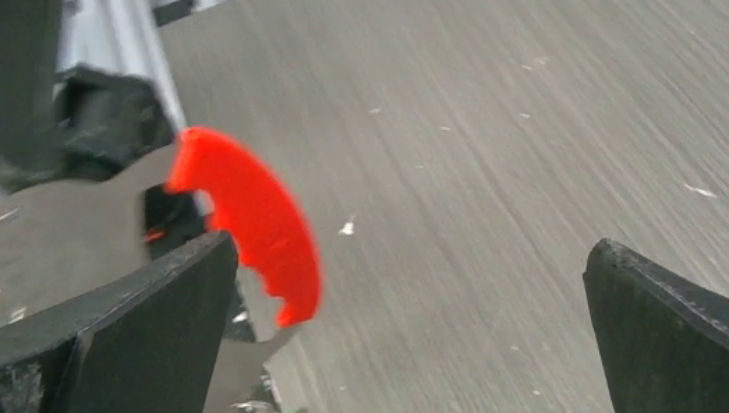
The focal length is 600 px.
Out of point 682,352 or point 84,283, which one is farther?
point 84,283

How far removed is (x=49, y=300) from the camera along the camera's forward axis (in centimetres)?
16.4

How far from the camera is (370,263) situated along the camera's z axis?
19.39 inches

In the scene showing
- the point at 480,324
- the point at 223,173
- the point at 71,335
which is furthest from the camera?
the point at 480,324

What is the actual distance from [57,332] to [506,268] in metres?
0.41

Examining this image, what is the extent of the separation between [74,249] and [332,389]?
0.32 m

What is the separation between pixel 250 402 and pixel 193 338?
0.35m

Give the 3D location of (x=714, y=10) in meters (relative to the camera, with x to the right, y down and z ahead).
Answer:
(0.342, -0.191, 0.548)

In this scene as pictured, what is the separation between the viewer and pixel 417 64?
1.897 feet

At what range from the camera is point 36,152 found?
0.537ft

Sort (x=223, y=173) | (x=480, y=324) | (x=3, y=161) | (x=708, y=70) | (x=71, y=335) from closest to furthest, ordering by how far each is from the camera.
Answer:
1. (x=71, y=335)
2. (x=3, y=161)
3. (x=223, y=173)
4. (x=480, y=324)
5. (x=708, y=70)

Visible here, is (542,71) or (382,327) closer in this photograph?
(382,327)

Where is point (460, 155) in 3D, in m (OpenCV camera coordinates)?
(0.085, -0.045, 0.523)

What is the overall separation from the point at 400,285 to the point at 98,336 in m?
0.39

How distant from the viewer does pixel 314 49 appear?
24.06 inches

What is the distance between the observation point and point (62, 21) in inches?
7.13

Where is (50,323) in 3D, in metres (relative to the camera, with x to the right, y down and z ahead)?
(-0.047, 0.018, 0.097)

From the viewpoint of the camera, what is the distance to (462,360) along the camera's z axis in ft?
1.46

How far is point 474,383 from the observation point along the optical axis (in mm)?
435

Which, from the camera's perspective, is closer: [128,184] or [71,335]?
[71,335]

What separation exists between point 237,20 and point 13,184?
0.52 meters

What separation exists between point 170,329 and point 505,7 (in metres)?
0.56

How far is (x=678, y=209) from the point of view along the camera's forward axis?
18.30 inches
